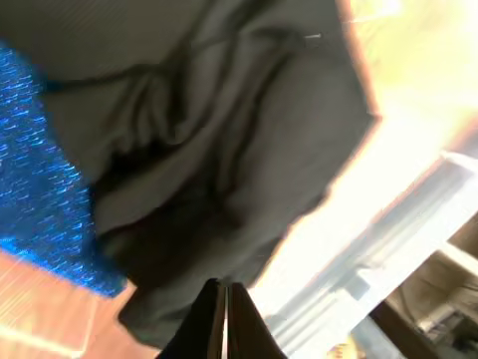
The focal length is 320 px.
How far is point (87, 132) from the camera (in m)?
0.158
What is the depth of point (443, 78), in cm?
29.4
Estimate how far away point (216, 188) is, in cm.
17.1
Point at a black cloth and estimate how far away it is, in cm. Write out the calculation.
Location: (210, 119)
Opposite edges: (78, 166), (342, 33)
Span in the image = sqrt((342 - 78)^2 + (166 - 33)^2) = 296 px
Physical span ≈ 15.1 cm
Depth = focal length * physical span / span in the image = 320 * 15.1 / 296 = 16.3 cm
